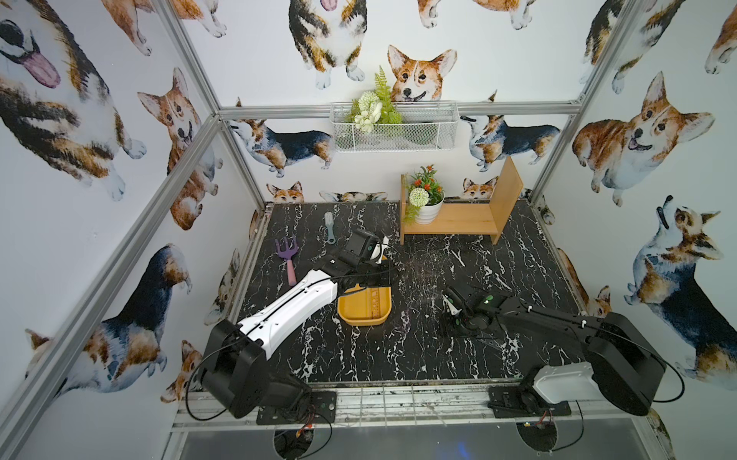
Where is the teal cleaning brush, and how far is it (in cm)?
(329, 217), 117.9 cm
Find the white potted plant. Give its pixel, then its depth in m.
(428, 213), 0.988 m
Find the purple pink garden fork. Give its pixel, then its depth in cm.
(288, 251), 108.1 cm
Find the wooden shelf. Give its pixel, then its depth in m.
(454, 218), 1.079 m
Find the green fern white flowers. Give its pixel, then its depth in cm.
(372, 109), 80.3 cm
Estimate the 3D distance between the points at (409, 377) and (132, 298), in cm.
69.1
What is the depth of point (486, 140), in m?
1.071
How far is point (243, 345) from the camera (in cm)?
45.8
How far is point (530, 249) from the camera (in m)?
1.086
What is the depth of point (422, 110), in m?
0.929
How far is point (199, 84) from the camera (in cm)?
84.9
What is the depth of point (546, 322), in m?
0.527
